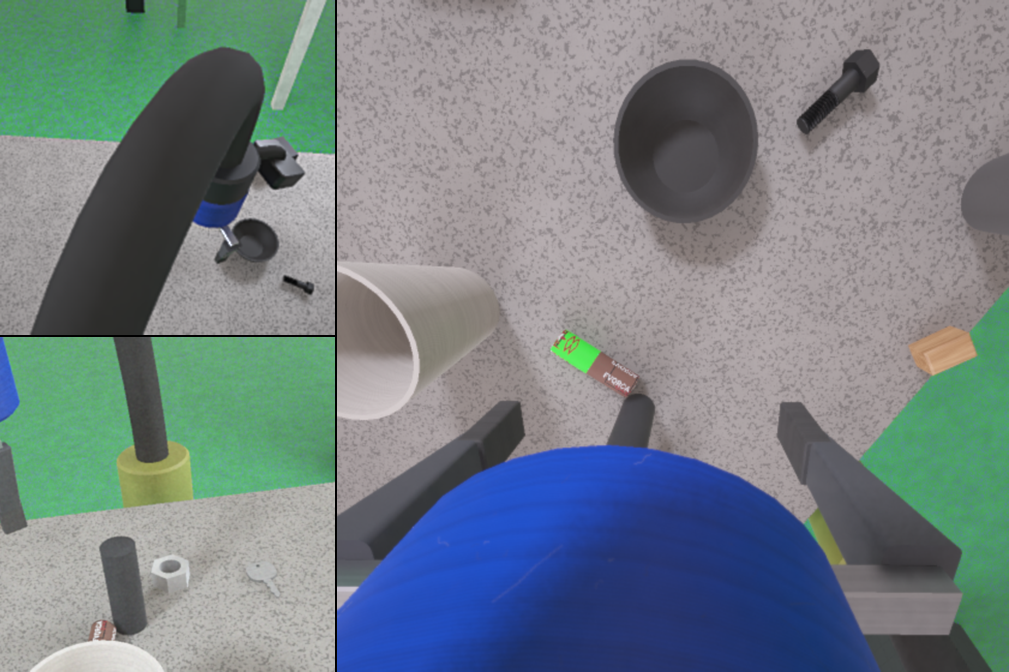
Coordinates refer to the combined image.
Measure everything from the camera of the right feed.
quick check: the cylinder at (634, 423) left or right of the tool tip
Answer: Left.
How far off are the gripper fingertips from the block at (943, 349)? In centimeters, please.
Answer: 23.1cm.
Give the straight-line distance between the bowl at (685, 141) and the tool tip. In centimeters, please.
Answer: 18.7cm.
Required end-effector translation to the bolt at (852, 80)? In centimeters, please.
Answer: Right: 11.3cm, up: 15.5cm, forward: 12.1cm.
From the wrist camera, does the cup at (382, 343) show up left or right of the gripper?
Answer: Left.
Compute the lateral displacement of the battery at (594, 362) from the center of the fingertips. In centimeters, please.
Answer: Left: 5.4cm.
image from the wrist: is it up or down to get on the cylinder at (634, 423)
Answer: Down.
